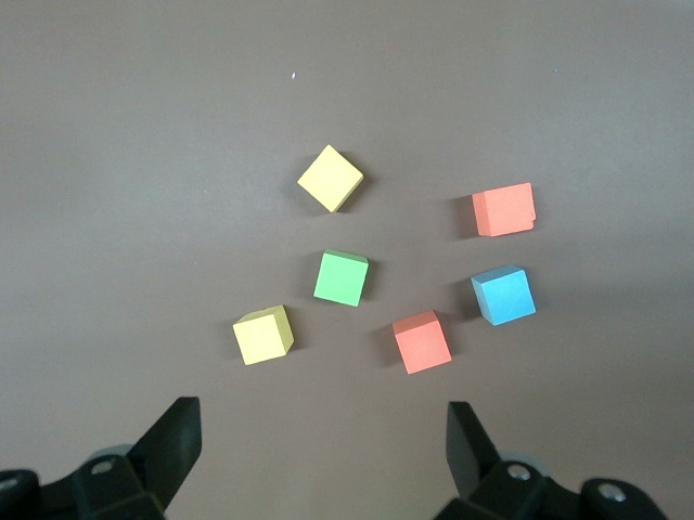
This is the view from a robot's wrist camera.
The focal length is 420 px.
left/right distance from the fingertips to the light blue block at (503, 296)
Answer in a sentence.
The lateral shift required before the jaws line up with the light blue block at (503, 296) is 21.3 centimetres right.
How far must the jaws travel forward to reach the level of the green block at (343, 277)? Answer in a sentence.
Only counting the approach direction, the green block at (343, 277) is forward of the fingertip plane by 40.0 centimetres.
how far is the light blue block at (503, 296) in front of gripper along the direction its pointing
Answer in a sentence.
In the gripper's forward direction, the gap from the tips to the light blue block at (503, 296) measures 39.4 centimetres.
